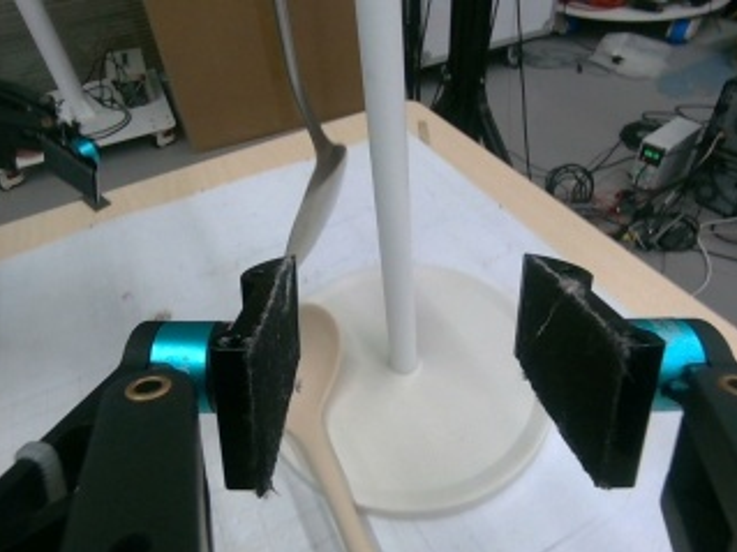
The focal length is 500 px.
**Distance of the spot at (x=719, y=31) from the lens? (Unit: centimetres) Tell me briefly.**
Looking through the camera, the spot at (x=719, y=31) is about 245.6 centimetres away.

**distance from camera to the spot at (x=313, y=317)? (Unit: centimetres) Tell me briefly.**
The z-distance from the camera to the spot at (x=313, y=317) is 33.6 centimetres.

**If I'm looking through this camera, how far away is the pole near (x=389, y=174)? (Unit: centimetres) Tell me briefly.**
Measured from the camera, the pole near (x=389, y=174) is 25.0 centimetres away.

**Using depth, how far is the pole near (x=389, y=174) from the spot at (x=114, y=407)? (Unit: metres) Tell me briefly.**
From the pole near (x=389, y=174) to the spot at (x=114, y=407) it is 0.204 metres.

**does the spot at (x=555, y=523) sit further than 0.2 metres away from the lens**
yes

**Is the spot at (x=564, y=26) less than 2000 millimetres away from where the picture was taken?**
no

